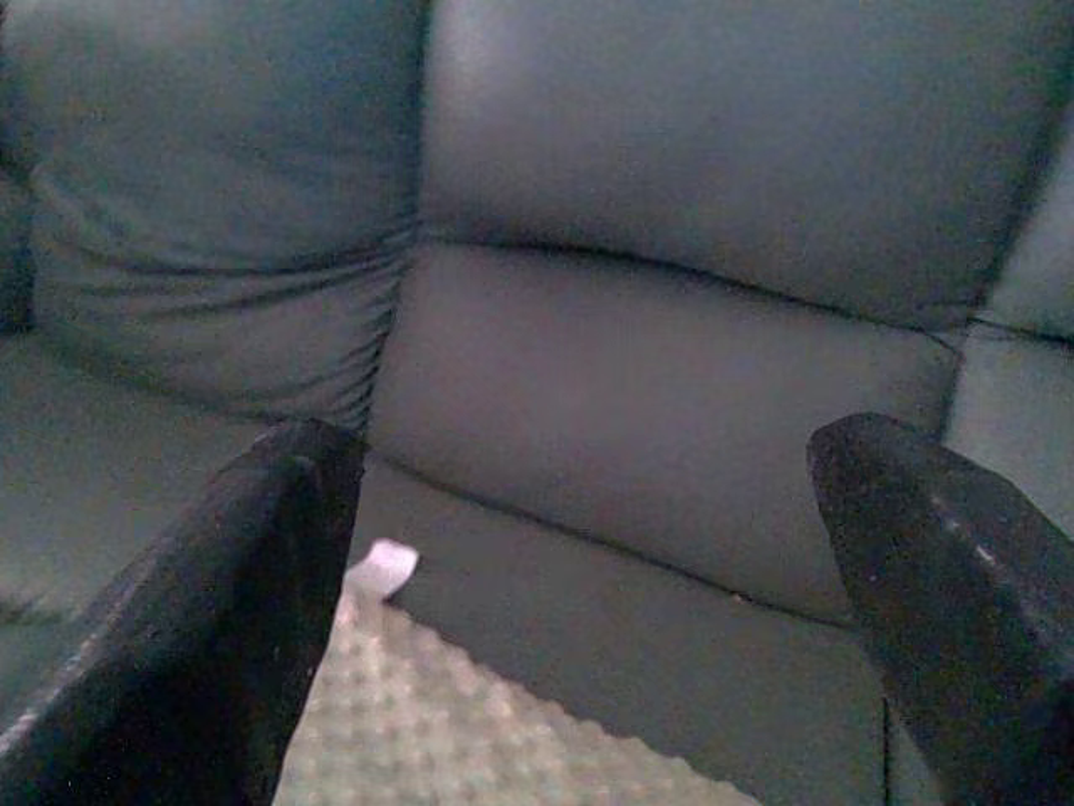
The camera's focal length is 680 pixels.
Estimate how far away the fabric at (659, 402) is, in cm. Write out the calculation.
Actual size ≈ 25.6 cm
Endpoints: (620, 545), (695, 276)
Size in pixels = √((695 − 620)² + (545 − 276)²) = 279 px
Distance = focal length × actual size / size in pixels = 680 × 25.6 / 279 = 62.4 cm
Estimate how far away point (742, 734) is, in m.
0.48
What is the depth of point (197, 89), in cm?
68.1
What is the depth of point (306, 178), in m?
0.71
